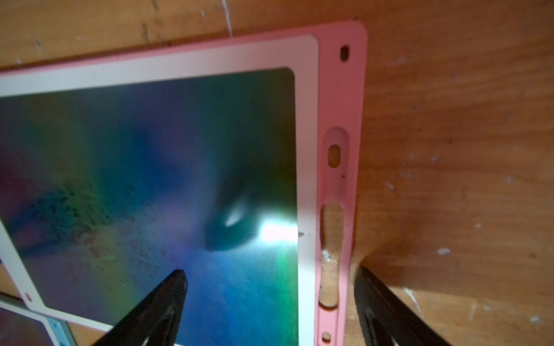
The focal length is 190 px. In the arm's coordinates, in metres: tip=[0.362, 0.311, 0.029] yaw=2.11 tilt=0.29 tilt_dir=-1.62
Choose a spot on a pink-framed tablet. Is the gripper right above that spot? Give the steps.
Pink-framed tablet: at (164, 168)
Spot straight below the gripper: (277, 266)
Gap right in the picture ~ -0.061 m
Gap up in the picture ~ 0.047 m
Picture right, in the arm's axes = (cos(yaw), sin(yaw)) = (cos(2.11), sin(2.11)) = (-0.513, 0.858)
Picture up, in the arm's axes = (-sin(yaw), cos(yaw)) = (-0.858, -0.513)
Move = gap right * picture right + gap up * picture up = -0.061 * (-0.513, 0.858) + 0.047 * (-0.858, -0.513) = (-0.009, -0.076) m
Goal = tip + move = (0.362, 0.311) + (-0.009, -0.076) = (0.353, 0.235) m
Length of the move = sqrt((-0.009)**2 + (-0.076)**2) = 0.077 m
Lined up (within 0.02 m)? 0.077 >= 0.02, so no
